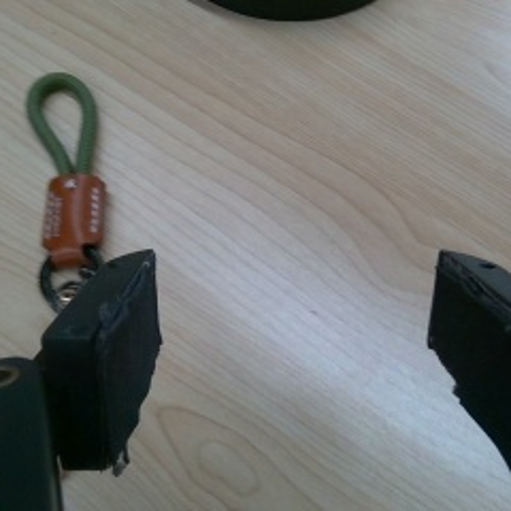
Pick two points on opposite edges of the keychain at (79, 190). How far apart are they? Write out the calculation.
Real span ≈ 2.4 cm
Endpoints: (47, 193), (105, 189)
Span in pixels = √((105 - 47)² + (193 - 189)²) = 58 px
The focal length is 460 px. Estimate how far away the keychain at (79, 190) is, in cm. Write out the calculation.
Distance from the camera = focal length × real span / span in pixels = 460 × 2.4 / 58 = 19.0 cm
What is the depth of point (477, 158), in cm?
21.7
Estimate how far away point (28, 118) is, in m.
0.225
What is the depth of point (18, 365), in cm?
6.7
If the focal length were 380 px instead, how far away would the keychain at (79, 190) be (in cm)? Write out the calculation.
Distance from the camera = focal length × real span / span in pixels = 380 × 2.4 / 58 = 15.7 cm
